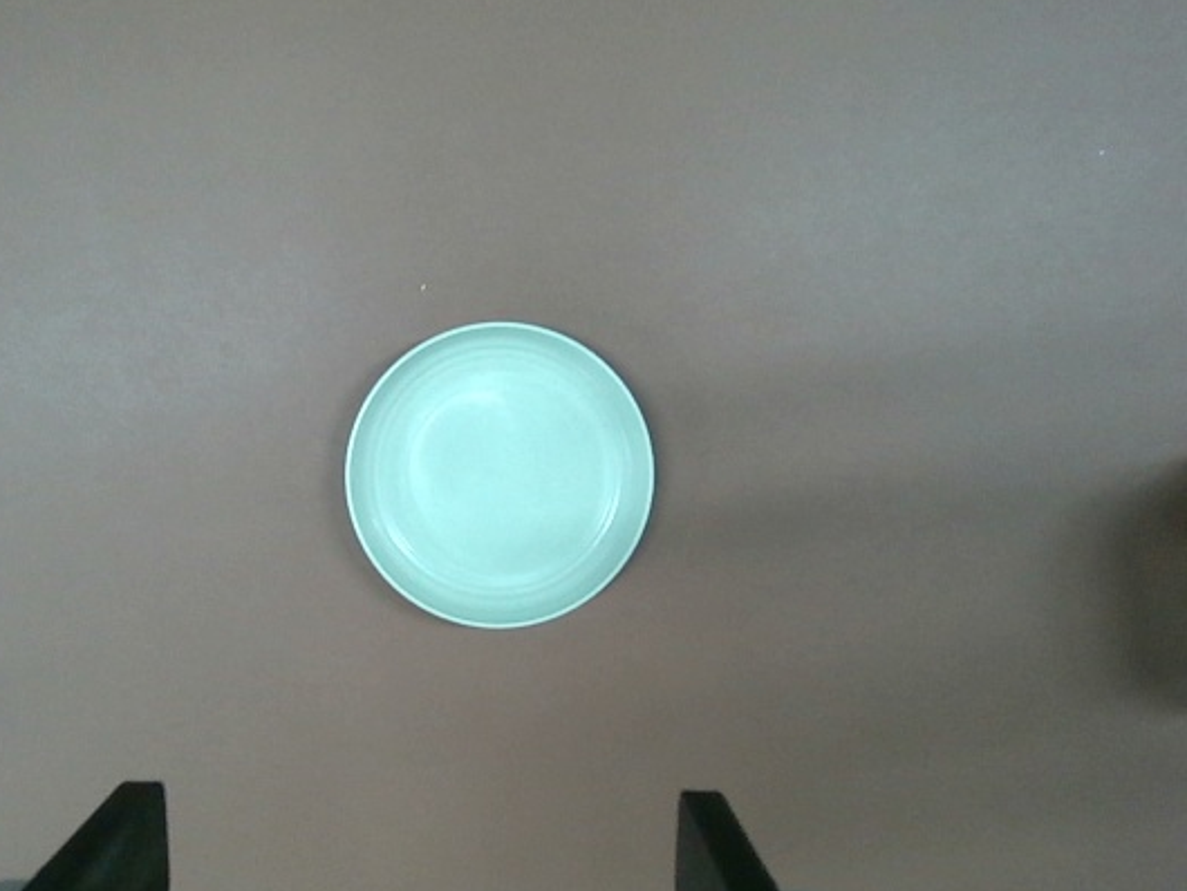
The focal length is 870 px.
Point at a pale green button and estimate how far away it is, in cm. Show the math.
Position in the image: (498, 455)
Opposite edges: (346, 474), (652, 474)
Apparent size = 652 - 346 = 306 px
True size ≈ 19.0 cm
Depth = focal length · true size / apparent size = 870 · 19.0 / 306 = 54.0 cm
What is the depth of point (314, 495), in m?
0.561
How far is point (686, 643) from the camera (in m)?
0.569
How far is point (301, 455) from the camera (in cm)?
55.7
